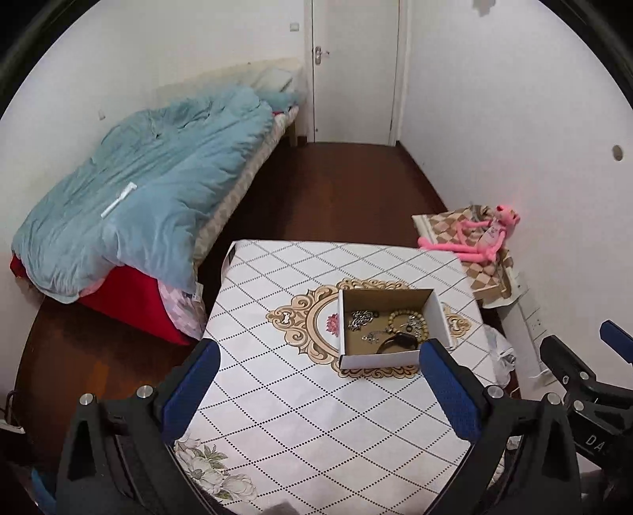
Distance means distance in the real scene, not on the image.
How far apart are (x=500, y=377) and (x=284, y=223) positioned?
1.280 m

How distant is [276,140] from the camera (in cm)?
127.1

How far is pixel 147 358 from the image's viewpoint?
798 mm

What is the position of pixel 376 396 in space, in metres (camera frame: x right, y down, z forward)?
(0.094, 0.207, 0.349)

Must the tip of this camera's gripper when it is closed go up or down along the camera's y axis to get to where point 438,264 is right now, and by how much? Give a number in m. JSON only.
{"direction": "up", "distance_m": 0.045}

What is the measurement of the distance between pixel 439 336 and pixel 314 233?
995mm

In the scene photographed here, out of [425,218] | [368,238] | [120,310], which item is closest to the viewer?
[120,310]

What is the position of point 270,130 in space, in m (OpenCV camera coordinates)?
(-0.265, -0.758, 1.165)

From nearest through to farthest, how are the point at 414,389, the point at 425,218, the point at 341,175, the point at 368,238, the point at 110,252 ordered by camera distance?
1. the point at 414,389
2. the point at 110,252
3. the point at 425,218
4. the point at 368,238
5. the point at 341,175

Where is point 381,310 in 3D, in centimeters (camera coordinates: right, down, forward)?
(12.3, 8.0, 45.3)

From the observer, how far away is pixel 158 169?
732 mm

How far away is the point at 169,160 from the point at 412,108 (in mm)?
1980

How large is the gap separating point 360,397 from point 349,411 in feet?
0.095

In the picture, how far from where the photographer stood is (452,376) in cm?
7.8

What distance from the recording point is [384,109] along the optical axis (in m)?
1.964

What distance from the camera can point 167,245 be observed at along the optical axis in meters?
0.458

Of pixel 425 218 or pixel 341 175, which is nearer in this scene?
pixel 425 218

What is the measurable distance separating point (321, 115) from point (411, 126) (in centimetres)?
88.1

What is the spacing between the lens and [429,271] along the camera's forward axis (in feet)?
1.729

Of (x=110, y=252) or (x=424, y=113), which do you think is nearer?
(x=110, y=252)

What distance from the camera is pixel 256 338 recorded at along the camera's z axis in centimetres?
42.0

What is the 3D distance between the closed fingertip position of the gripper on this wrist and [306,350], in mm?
298

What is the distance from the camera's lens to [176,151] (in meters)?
0.830

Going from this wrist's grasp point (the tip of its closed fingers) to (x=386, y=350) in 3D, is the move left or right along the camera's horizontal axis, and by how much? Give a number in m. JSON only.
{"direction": "right", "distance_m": 0.121}

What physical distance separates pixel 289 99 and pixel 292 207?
3.260 ft

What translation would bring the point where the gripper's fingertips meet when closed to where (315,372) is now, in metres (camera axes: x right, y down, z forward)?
(-0.005, 0.138, 0.250)
